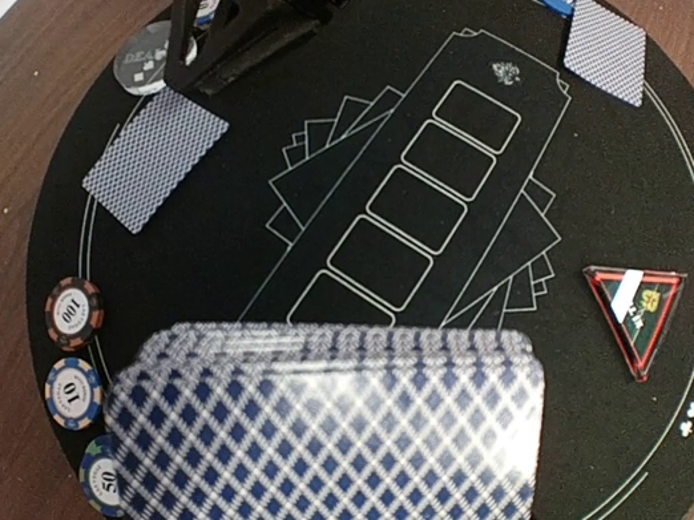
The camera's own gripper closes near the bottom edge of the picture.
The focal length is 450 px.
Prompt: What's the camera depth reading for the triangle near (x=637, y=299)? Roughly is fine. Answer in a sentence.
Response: As far as I can tell, the triangle near (x=637, y=299) is 21 cm from the camera.

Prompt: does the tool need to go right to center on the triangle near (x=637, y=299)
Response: yep

